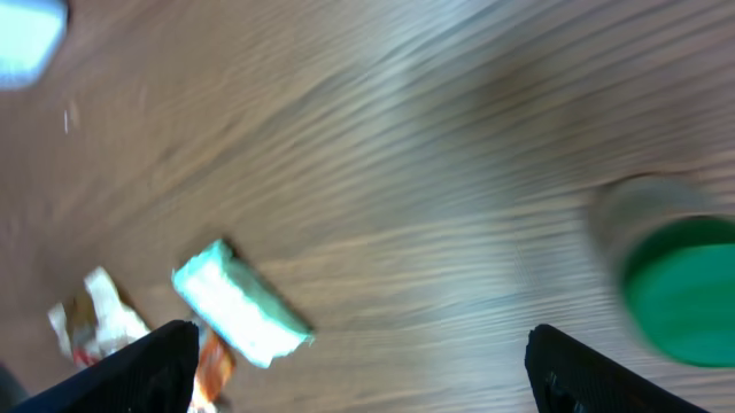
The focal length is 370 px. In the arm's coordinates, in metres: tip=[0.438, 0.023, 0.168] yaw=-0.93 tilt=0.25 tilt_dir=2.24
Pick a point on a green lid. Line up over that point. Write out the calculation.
Green lid: pixel (680, 271)
Spot straight below the gripper: (431, 151)
Offset right in the picture ≈ 0.113 m
Offset up in the picture ≈ -0.018 m
Picture right, in the arm's axes = (cos(yaw), sin(yaw)) = (cos(-0.93), sin(-0.93)) = (0.598, -0.802)
Picture up, in the arm's axes = (-sin(yaw), cos(yaw)) = (0.802, 0.598)
Move = offset right × picture right + offset up × picture up = 0.113 × (0.598, -0.802) + (-0.018) × (0.802, 0.598) = (0.053, -0.101) m
Target = tip + move = (0.438, 0.023) + (0.053, -0.101) = (0.491, -0.078) m
Distance to move = √(0.053² + (-0.101)²) = 0.114 m
Already lined up (within 0.02 m)? 0.114 ≥ 0.02, so no
